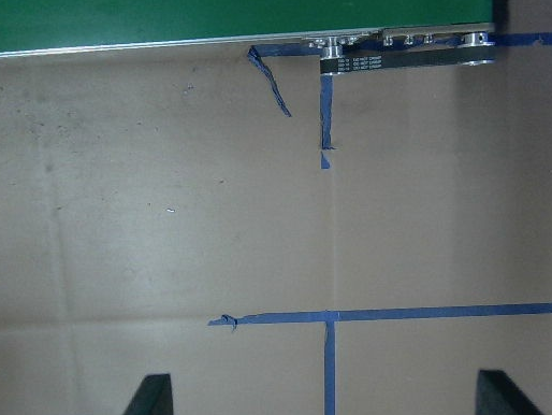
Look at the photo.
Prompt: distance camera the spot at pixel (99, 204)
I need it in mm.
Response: 449

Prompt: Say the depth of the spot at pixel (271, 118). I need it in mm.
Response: 430

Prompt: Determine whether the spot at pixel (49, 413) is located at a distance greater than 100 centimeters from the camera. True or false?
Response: false

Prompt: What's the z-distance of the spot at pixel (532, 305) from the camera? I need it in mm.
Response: 460

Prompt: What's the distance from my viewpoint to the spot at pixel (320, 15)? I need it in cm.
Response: 34.4

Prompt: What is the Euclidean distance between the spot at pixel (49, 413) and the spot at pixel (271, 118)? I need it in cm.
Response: 35.8

